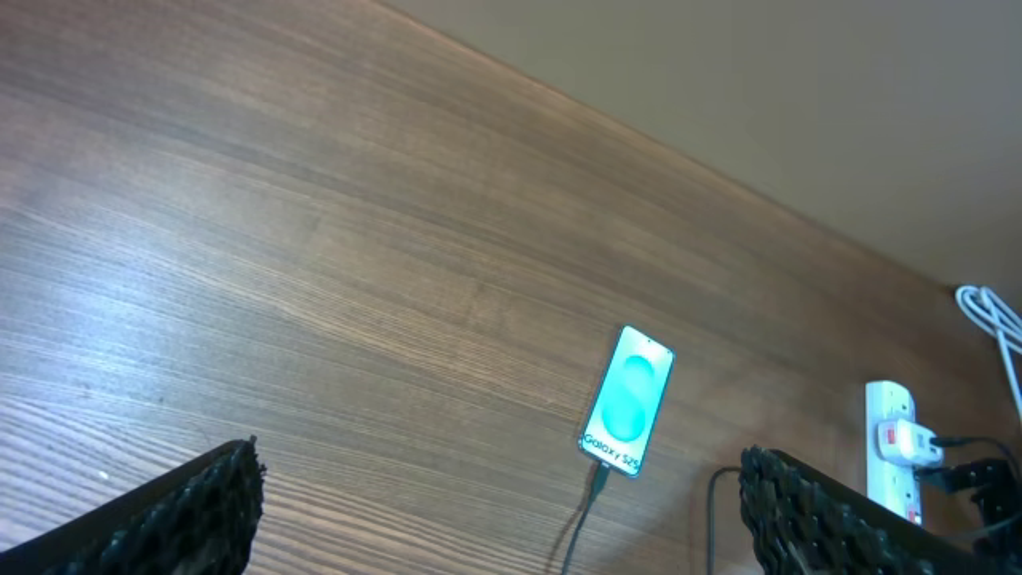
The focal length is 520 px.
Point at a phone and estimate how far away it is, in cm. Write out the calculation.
Pixel: (626, 404)
Opposite edges: (606, 462), (654, 340)
Size in pixels = √((654 − 606)² + (462 − 340)²) = 131 px
True size ≈ 14.3 cm
Depth = focal length × true size / size in pixels = 520 × 14.3 / 131 = 56.8 cm
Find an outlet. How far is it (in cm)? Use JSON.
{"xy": [891, 486], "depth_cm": 60.1}
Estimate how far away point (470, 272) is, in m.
0.530
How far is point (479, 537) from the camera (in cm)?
45.0
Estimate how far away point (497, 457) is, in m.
0.477
